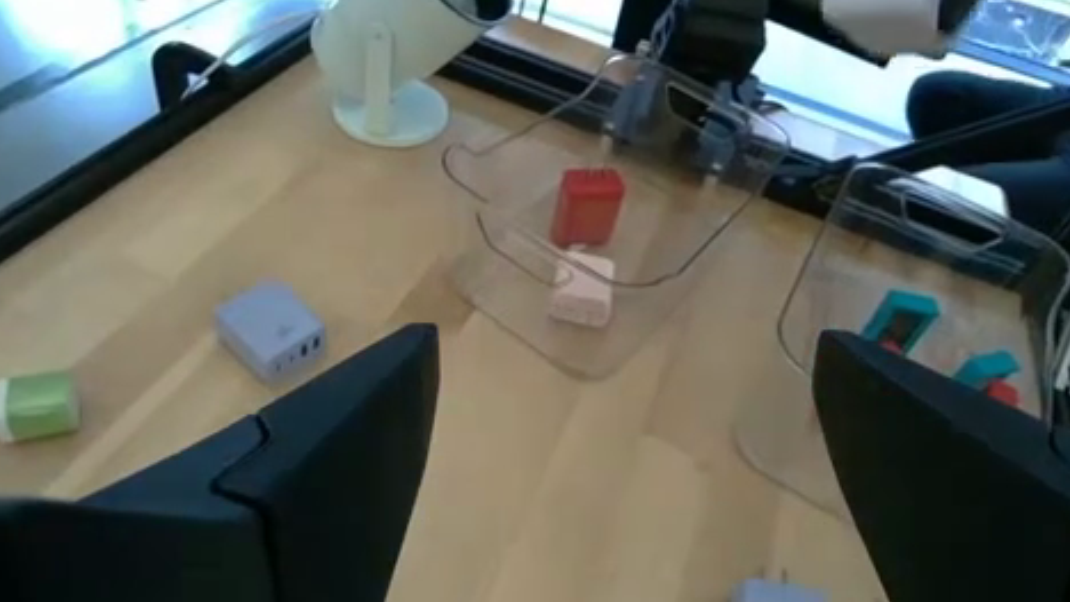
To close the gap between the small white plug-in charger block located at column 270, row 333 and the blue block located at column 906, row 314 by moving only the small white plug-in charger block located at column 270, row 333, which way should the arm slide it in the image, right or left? right
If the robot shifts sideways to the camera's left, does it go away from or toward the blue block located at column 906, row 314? away from
